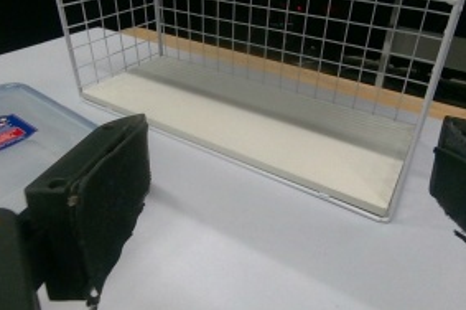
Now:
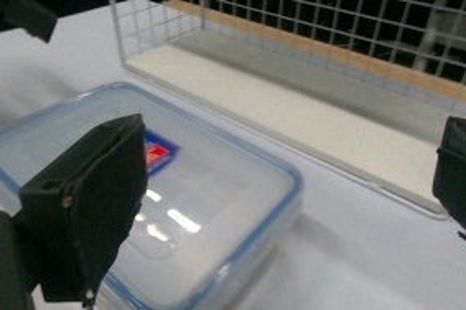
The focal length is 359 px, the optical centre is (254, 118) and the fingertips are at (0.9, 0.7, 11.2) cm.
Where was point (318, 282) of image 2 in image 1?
[268, 289]
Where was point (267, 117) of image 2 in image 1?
[221, 137]
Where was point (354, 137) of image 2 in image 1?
[305, 151]
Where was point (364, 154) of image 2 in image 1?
[314, 166]
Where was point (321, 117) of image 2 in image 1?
[273, 134]
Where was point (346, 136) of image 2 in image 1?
[297, 150]
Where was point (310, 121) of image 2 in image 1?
[262, 138]
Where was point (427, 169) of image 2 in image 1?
[374, 177]
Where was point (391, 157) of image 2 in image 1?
[340, 168]
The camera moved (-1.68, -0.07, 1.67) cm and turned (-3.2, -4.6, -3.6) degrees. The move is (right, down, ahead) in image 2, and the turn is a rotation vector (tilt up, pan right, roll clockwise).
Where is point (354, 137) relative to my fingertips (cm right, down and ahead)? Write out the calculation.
Match in image 1: (305, 151)
Lens distortion: small
Corrected for the turn = (305, 151) rotated by (3.2, 4.6, 3.6) degrees = (333, 135)
Disparity in x = 333 - 354 = -21 px
Pixels from centre = 333 - 254 = 79 px
Depth = (focal length * move right - pixels from centre * move ahead) / disparity = (359 * (-1.68) - 79 * 1.67) / (-21) = (-603.12 - 131.93) / (-21) = -735.05 / (-21) = 35.0 cm
Right of the camera = (x - centre x) * depth / focal length = (354 - 254) * 35.0 / 359 = 9.7 cm
Down from the camera = (y - centre y) * depth / focal length = (137 - 118) * 35.0 / 359 = 1.9 cm
Offset = (right, down, depth) - fingertips = (9.7, 1.9, 35.0) - (0.9, 0.7, 11.2) = (8.8, 1.2, 23.8) cm
Between the fingers? no
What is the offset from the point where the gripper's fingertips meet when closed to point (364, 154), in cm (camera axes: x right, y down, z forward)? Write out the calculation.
Match in image 1: (314, 166)
Lens distortion: small
Corrected for the turn = (314, 166) rotated by (3.2, 4.6, 3.6) degrees = (341, 151)
Disparity in x = 341 - 364 = -23 px
Pixels from centre = 341 - 254 = 87 px
Depth = (focal length * move right - pixels from centre * move ahead) / disparity = (359 * (-1.68) - 87 * 1.67) / (-23) = (-603.12 - 145.29) / (-23) = -748.41 / (-23) = 32.5 cm
Right of the camera = (x - centre x) * depth / focal length = (364 - 254) * 32.5 / 359 = 10.0 cm
Down from the camera = (y - centre y) * depth / focal length = (154 - 118) * 32.5 / 359 = 3.3 cm
Offset = (right, down, depth) - fingertips = (10.0, 3.3, 32.5) - (0.9, 0.7, 11.2) = (9.1, 2.6, 21.3) cm
Between the fingers? no
